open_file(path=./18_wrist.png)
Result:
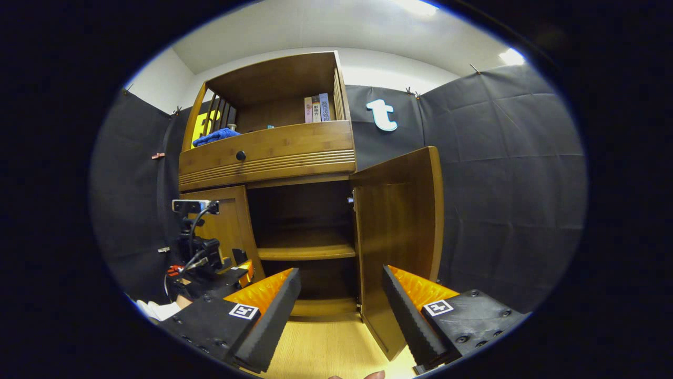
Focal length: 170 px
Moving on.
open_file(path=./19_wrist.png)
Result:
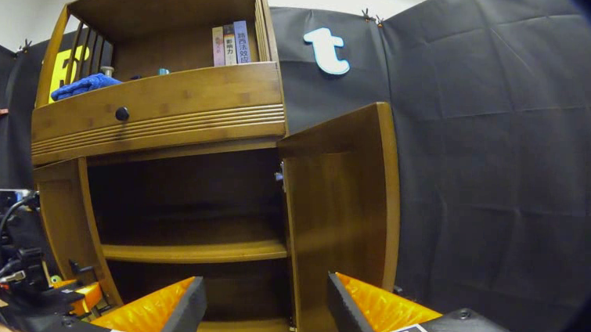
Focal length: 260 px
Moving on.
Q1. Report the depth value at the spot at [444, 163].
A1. About 89.3 centimetres.

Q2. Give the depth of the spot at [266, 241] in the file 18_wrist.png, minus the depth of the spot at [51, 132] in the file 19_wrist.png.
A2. 22.4 centimetres.

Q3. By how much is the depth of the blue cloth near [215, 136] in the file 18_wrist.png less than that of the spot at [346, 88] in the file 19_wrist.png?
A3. 65.2 centimetres.

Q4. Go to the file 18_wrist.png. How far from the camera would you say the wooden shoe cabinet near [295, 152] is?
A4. About 38.6 centimetres.

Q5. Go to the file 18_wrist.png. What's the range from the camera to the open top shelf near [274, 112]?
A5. About 74.3 centimetres.

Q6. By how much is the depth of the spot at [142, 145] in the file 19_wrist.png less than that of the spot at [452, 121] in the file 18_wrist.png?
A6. 42.1 centimetres.

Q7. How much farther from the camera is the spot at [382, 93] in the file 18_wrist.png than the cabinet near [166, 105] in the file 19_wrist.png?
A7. 62.6 centimetres.

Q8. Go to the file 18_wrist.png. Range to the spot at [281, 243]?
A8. About 52.8 centimetres.

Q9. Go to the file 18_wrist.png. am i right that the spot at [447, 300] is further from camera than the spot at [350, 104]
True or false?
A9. False.

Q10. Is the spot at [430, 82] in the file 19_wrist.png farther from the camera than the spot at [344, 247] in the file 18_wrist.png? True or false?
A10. True.

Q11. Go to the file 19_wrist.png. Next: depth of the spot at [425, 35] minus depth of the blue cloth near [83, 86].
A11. About 51.2 centimetres.

